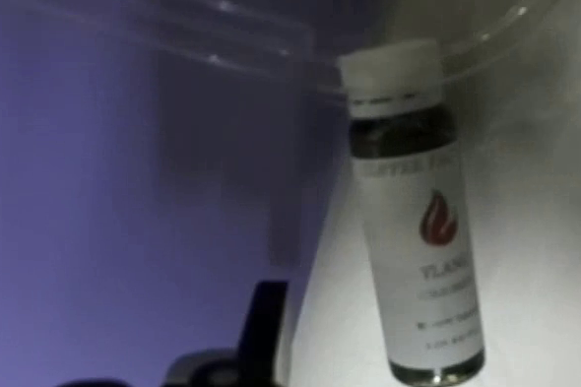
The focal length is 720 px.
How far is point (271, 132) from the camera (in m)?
0.17
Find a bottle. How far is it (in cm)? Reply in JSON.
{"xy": [403, 135], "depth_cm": 15.3}
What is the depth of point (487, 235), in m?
0.18
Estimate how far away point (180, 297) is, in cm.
18.6
